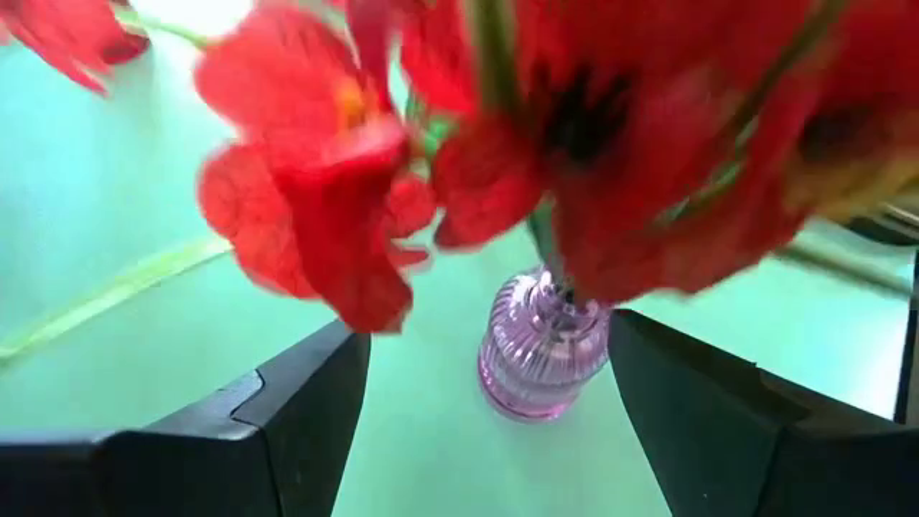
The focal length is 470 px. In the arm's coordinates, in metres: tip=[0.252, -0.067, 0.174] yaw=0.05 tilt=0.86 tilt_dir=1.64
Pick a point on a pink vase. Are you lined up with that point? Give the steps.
Pink vase: at (543, 352)
Going straight down, the gripper lands at: (479, 444)
Error right in the picture ≈ 0.026 m
Error up in the picture ≈ 0.028 m
Picture right, in the arm's axes = (cos(yaw), sin(yaw)) = (cos(0.05), sin(0.05)) = (0.999, 0.050)
Picture up, in the arm's axes = (-sin(yaw), cos(yaw)) = (-0.050, 0.999)
Move = error right × picture right + error up × picture up = 0.026 × (0.999, 0.050) + 0.028 × (-0.050, 0.999) = (0.025, 0.029) m
Target = tip + move = (0.252, -0.067) + (0.025, 0.029) = (0.277, -0.038) m
Distance to move = √(0.025² + 0.029²) = 0.038 m
Lined up (within 0.02 m)? 0.038 ≥ 0.02, so no
